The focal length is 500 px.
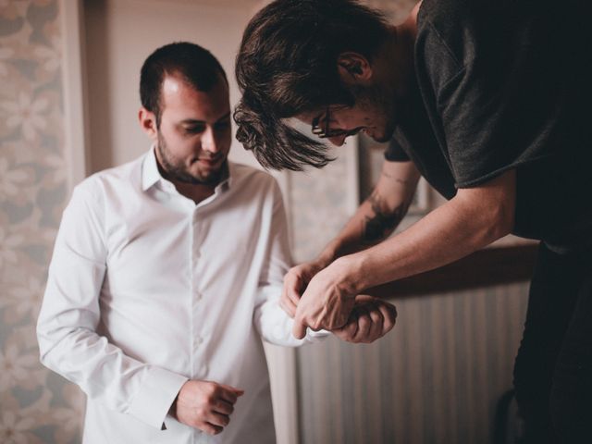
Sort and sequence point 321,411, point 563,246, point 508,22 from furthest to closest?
point 321,411, point 563,246, point 508,22

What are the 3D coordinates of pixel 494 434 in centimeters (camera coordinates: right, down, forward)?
(84, 90, 211)

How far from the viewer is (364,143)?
2172 millimetres

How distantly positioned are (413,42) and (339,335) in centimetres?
63

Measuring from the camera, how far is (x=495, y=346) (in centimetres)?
244

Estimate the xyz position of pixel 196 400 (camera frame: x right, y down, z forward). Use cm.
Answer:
(-23, 40, 113)

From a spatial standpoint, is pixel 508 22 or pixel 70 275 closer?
pixel 508 22

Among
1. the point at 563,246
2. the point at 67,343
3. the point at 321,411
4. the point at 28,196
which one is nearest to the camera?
the point at 563,246

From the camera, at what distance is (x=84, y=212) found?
1.28 metres

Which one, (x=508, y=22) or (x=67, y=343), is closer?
(x=508, y=22)

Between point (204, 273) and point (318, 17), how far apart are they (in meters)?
0.72

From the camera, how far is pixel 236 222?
4.61 feet

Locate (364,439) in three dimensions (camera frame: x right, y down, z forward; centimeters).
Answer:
(30, 95, 217)

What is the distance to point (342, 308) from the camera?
0.94 metres

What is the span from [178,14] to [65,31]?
479 millimetres

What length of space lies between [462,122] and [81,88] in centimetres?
138

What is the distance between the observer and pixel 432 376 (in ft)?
7.56

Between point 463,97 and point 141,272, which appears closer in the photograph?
point 463,97

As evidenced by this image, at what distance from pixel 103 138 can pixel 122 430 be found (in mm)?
1112

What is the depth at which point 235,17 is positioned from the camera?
2086 millimetres

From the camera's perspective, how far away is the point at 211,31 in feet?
6.73

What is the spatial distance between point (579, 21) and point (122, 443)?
138 cm

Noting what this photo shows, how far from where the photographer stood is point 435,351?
230 centimetres
